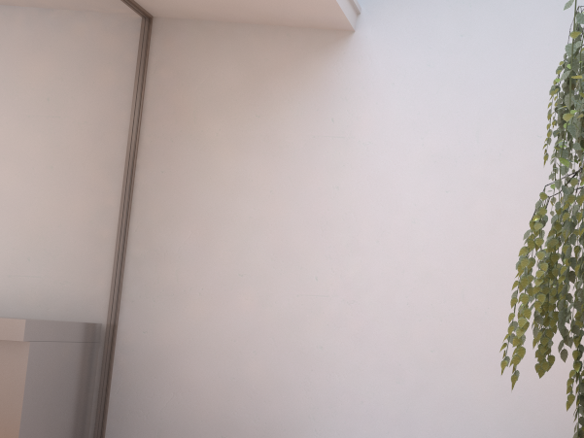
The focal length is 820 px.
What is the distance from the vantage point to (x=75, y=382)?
181 inches

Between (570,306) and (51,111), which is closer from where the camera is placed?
(570,306)

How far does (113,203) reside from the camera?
4.85 m

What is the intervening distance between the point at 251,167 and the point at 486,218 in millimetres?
1319

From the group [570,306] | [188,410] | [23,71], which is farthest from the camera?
[188,410]

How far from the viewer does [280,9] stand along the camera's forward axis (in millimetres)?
4679

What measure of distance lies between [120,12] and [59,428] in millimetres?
2117

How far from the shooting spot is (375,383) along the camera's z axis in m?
4.46

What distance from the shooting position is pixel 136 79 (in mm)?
5022

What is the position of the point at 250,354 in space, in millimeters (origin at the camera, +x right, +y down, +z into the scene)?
(-212, 736, 4688)

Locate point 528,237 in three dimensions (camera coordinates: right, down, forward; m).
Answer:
(0.45, 0.03, 1.57)

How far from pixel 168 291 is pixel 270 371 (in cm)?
71

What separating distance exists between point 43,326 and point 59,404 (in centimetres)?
42

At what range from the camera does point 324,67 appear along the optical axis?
4.82 m

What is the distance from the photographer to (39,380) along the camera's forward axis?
432 cm

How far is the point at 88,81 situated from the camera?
4604 millimetres

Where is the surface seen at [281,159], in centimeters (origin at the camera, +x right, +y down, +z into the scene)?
(-6, -32, 481)

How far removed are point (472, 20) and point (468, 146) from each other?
705 millimetres

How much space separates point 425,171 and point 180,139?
1.35 meters

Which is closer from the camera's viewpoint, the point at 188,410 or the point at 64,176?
the point at 64,176

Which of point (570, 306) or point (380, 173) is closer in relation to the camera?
point (570, 306)

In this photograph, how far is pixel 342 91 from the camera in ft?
15.6

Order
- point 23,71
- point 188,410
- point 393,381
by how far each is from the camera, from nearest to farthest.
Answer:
point 23,71 → point 393,381 → point 188,410
